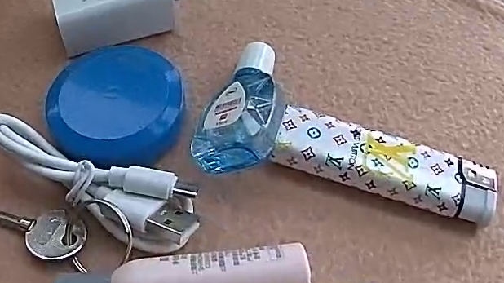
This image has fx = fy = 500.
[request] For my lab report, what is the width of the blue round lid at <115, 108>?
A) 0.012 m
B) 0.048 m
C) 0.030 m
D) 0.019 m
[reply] B)
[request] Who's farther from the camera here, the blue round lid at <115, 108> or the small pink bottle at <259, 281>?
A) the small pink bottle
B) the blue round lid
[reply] B)
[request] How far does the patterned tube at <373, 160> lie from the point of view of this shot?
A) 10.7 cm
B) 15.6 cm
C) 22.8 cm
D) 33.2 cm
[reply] B)
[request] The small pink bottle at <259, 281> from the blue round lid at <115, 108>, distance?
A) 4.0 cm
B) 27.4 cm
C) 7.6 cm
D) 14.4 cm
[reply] C)
